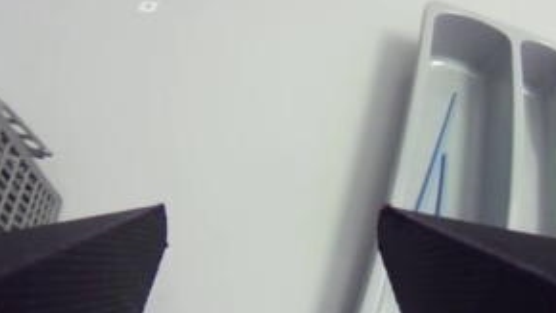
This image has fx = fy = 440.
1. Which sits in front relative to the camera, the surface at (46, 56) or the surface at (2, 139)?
The surface at (2, 139)
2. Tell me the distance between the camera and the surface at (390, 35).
~41 cm
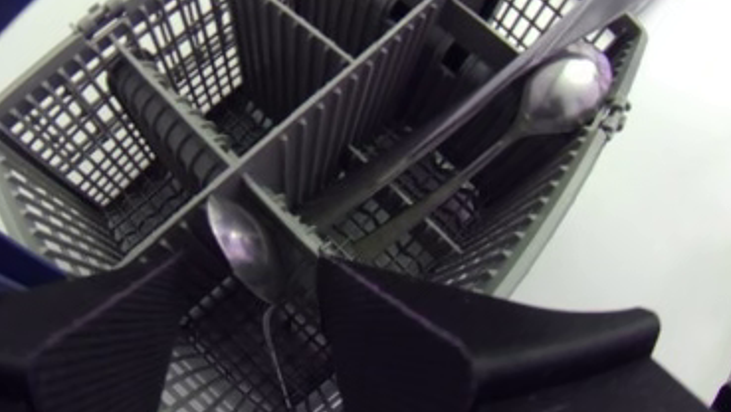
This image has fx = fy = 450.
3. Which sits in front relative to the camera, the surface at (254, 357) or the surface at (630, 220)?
The surface at (254, 357)
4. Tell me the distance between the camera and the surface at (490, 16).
~20 cm
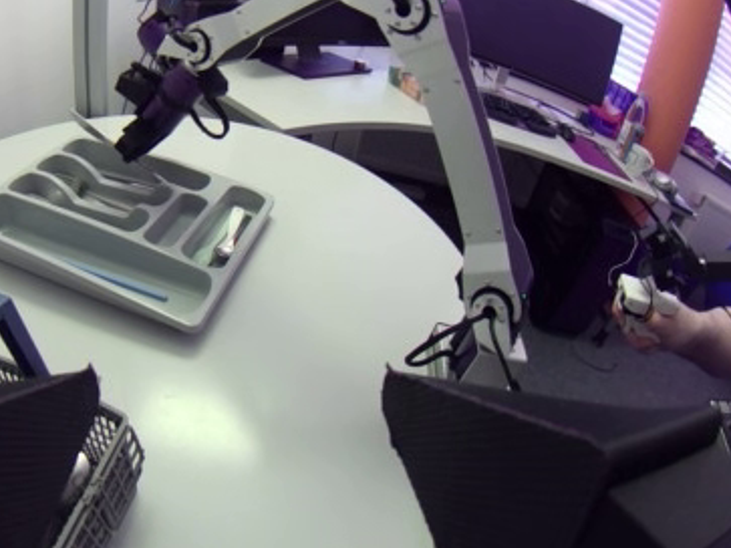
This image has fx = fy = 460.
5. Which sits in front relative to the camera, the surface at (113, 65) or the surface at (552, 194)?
The surface at (113, 65)
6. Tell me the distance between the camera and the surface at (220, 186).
~62 cm
